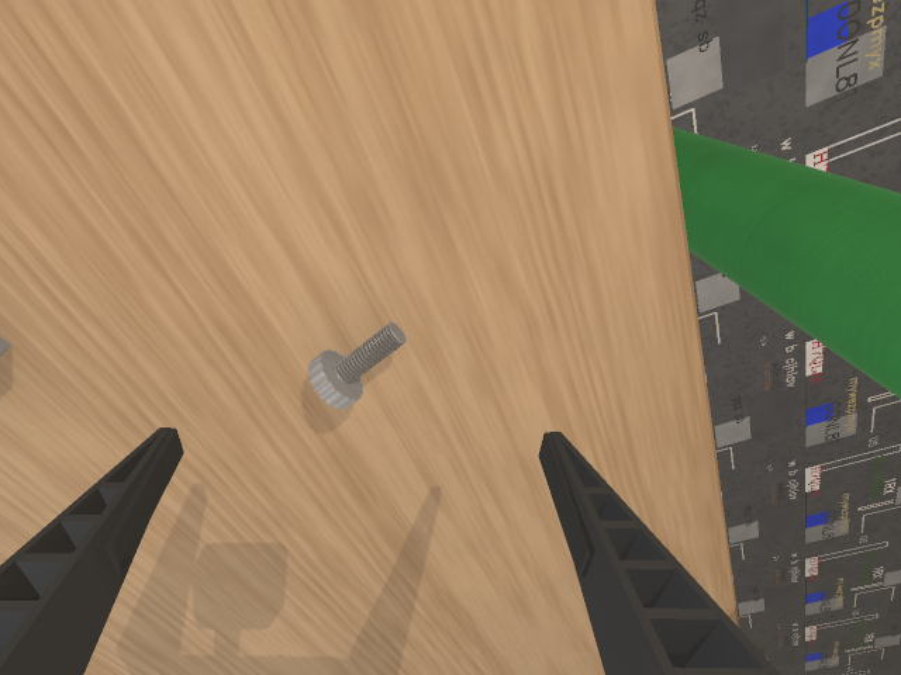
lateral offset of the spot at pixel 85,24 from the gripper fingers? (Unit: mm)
81 mm to the left
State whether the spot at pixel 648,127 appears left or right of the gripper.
right
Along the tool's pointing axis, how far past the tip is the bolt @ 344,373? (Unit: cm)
about 4.3 cm
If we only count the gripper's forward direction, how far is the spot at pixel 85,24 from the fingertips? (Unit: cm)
about 6.1 cm
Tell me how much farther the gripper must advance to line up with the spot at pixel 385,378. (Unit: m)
about 0.058 m
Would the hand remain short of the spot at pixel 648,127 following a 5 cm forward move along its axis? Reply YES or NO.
YES
